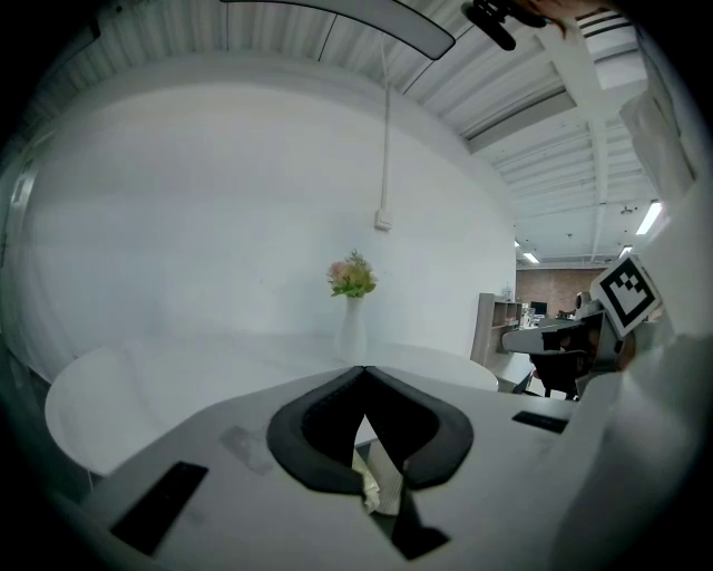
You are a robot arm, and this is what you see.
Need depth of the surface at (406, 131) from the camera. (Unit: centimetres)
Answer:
83.0 centimetres
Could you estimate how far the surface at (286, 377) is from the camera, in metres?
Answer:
0.305 metres
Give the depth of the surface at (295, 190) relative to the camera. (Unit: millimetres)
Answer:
702 millimetres
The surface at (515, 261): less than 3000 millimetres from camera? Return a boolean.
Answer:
true
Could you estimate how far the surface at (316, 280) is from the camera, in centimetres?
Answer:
76.4 centimetres
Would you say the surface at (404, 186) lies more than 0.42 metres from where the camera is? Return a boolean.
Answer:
true
